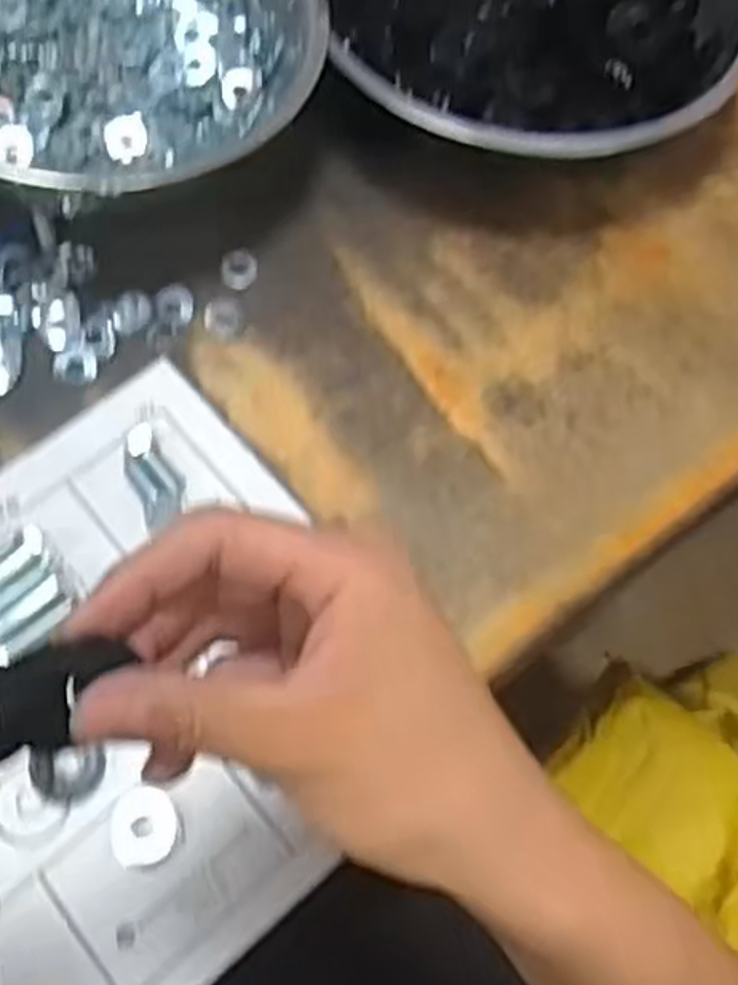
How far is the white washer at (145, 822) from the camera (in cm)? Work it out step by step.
Opposite edges: (145, 785), (145, 869)
True span ≈ 3.3 cm
Apparent span = 869 - 785 = 84 px
Focal length ≈ 1050 px
Depth = focal length · true span / apparent span = 1050 · 3.3 / 84 = 41.2 cm
